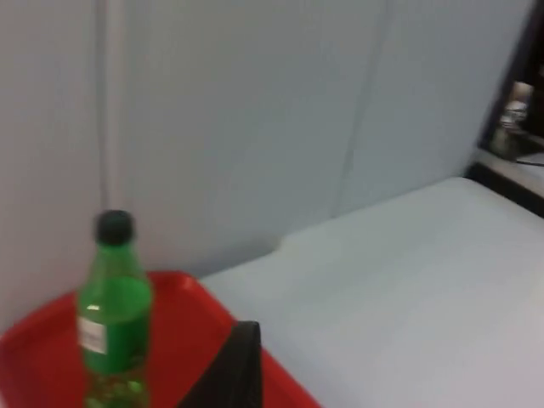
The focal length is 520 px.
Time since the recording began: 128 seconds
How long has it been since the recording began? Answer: It has been 128 seconds since the recording began.
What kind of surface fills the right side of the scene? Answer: It is a plain, flat white surface, like a tabletop.
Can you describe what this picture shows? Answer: A green bottle with a dark cap stands on a red tray-like surface, on a white surface with pale panels behind it, and a dark shape pokes in at the bottom edge.
I need to know: is the spot at (489, 195) nearer the camera than the tray at pixel (195, 341) is? Answer: No
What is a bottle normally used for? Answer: A bottle is normally used for holding liquids, such as drinks.
